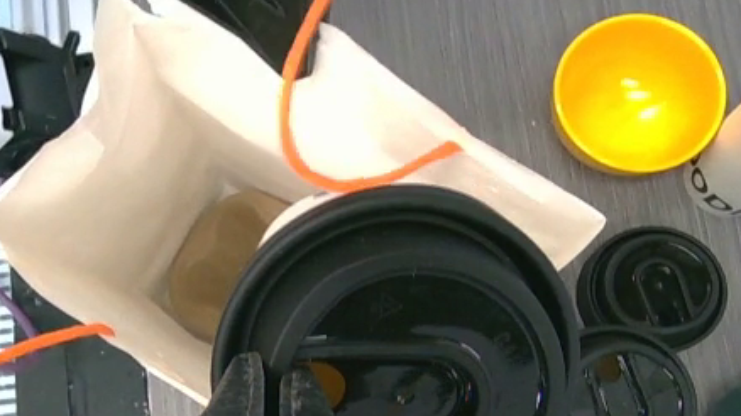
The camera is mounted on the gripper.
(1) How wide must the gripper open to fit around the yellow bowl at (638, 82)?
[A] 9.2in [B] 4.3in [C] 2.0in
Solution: B
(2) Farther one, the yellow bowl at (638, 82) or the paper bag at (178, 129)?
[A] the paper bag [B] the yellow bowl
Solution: B
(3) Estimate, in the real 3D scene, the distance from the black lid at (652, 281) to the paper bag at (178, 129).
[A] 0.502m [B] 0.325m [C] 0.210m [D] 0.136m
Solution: B
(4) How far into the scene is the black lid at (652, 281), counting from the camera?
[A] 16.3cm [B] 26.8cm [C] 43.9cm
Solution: C
